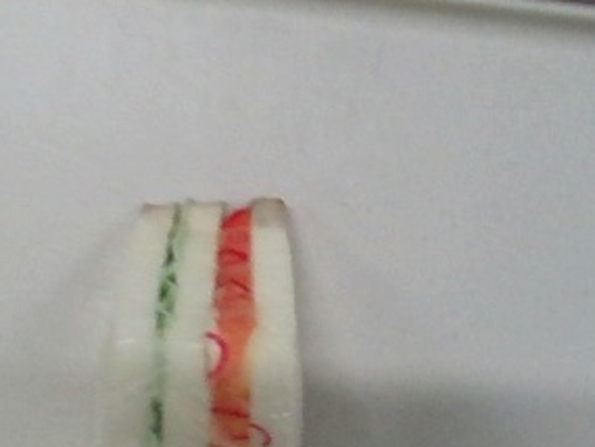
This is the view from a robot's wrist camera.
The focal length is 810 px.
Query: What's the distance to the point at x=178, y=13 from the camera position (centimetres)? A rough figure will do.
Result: 26
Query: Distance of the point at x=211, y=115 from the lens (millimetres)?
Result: 265
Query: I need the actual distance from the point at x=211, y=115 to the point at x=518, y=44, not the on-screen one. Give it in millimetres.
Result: 100
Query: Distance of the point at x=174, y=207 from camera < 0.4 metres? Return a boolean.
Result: true
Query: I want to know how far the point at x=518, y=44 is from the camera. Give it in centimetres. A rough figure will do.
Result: 28
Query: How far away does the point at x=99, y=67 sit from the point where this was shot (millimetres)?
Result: 261
